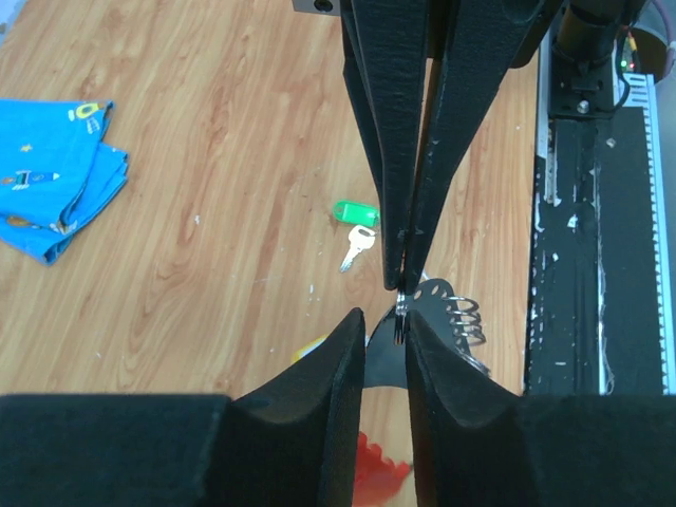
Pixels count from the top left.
Q: How distant is the point at (x=500, y=108) from the point at (x=627, y=326) in centimetres? Number only.
A: 27.2
Q: How distant is the point at (x=514, y=95) from the point at (x=240, y=367) in centimetres? Number only.
A: 42.1
Q: How distant is the point at (x=361, y=29) from the point at (x=98, y=26) in centimetres? Number only.
A: 69.5
Q: I'm trying to figure out how much farther back the point at (x=514, y=95) is than the point at (x=627, y=326). Any idea in centimetres? Number only.
A: 11.5
Q: In this picture, how far from the camera is the point at (x=126, y=329) in centimetres? Number only.
A: 47.7
Q: Taking 5 centimeters as the threshold, is the point at (x=361, y=29) beyond it from the camera?
A: Yes
